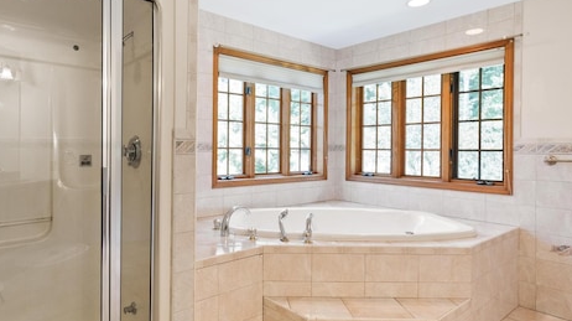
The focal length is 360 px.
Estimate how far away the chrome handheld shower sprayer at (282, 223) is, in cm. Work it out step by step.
Endpoints: (283, 209), (283, 242)
Physical size ≈ 20.5 cm
Apparent size = 242 - 209 = 33 px
Depth = focal length · physical size / apparent size = 360 · 20.5 / 33 = 223.6 cm
